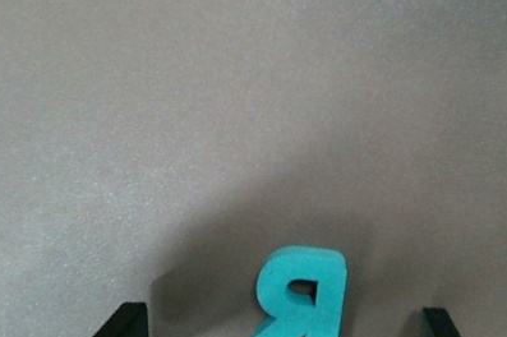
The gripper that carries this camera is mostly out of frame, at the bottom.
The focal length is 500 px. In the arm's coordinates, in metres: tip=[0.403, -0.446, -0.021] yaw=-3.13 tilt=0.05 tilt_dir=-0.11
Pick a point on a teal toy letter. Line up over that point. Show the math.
Teal toy letter: pixel (299, 314)
Where the gripper would land: (284, 334)
Gap right in the image: about 0.007 m
Gap up in the image: about 0.015 m
Image right, in the arm's axes = (cos(yaw), sin(yaw)) = (cos(-3.13), sin(-3.13)) = (-1.000, -0.012)
Image up, in the arm's axes = (-sin(yaw), cos(yaw)) = (0.012, -1.000)
Move = gap right * image right + gap up * image up = 0.007 * (-1.000, -0.012) + 0.015 * (0.012, -1.000) = (-0.007, -0.015) m
New position = tip + move = (0.403, -0.446) + (-0.007, -0.015) = (0.396, -0.461) m
Distance to move = sqrt((-0.007)^2 + (-0.015)^2) = 0.017 m
Lined up before moving (within 0.02 m)? 0.017 < 0.02, so yes
